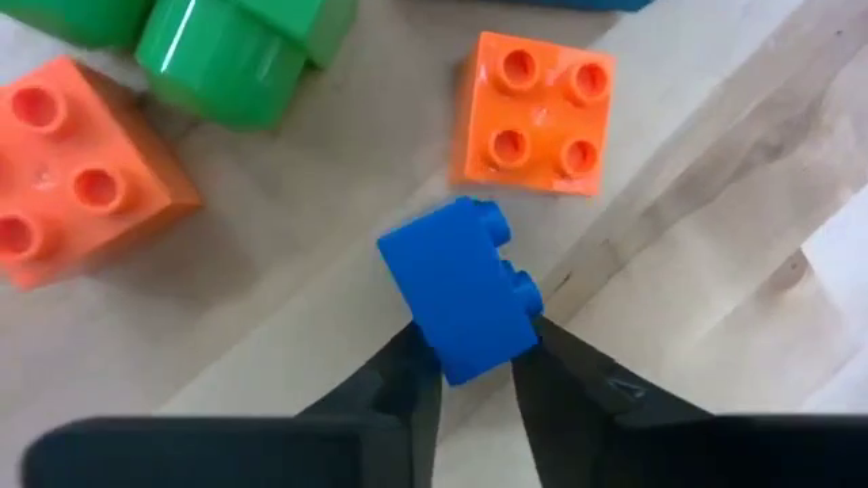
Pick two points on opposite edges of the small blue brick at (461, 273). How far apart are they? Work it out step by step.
True span ~ 3.1 cm
Endpoints: (432, 212), (504, 361)
Span in pixels = sqrt((504 - 432)**2 + (361 - 212)**2) = 165 px
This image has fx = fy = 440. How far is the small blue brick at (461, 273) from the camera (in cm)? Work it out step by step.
Distance = focal length * true span / span in pixels = 440 * 3.1 / 165 = 8.3 cm
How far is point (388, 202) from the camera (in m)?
0.111
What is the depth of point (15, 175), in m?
0.078
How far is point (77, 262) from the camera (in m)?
0.084
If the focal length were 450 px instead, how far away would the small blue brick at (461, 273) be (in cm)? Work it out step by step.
Distance = focal length * true span / span in pixels = 450 * 3.1 / 165 = 8.5 cm
